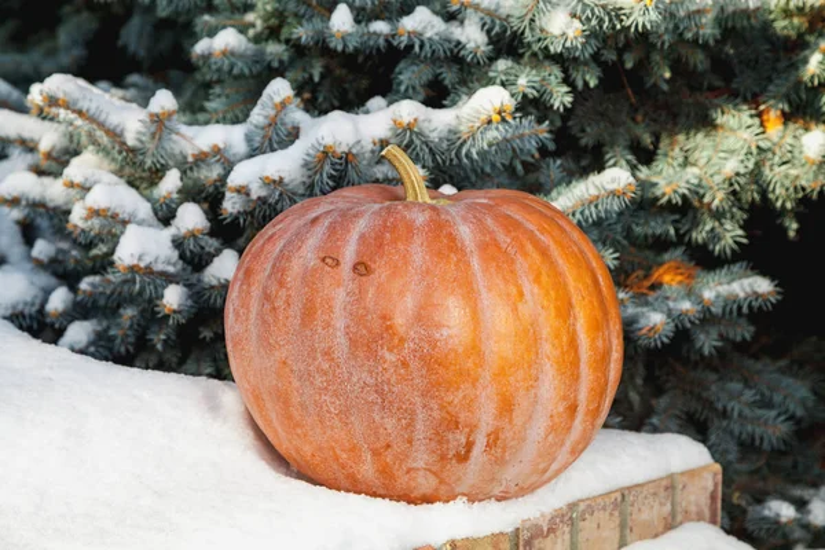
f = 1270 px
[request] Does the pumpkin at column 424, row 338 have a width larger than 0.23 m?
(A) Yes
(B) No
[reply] (A)
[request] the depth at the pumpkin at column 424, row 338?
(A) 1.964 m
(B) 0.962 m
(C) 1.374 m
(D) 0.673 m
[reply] (B)
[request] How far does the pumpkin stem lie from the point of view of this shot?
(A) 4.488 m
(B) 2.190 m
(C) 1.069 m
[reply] (C)
